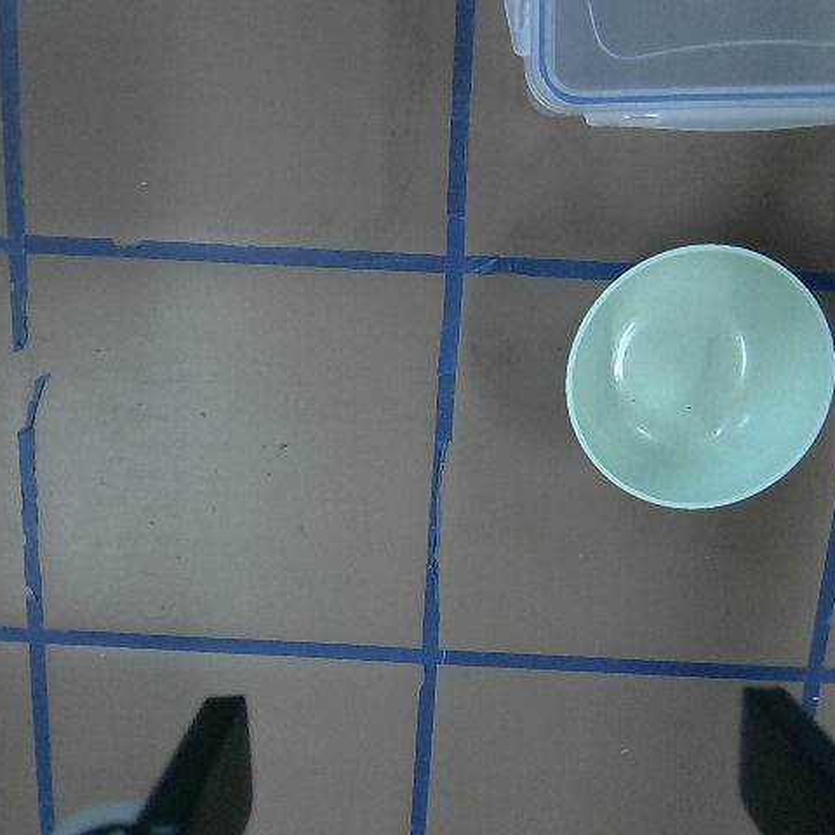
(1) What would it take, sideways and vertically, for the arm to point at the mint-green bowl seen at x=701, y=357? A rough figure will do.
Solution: Right: 14 centimeters; up: 6 centimeters.
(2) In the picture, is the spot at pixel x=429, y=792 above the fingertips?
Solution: No.
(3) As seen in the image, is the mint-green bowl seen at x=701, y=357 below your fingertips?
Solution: No.
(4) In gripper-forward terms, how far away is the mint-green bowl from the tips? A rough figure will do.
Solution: 31 centimeters.
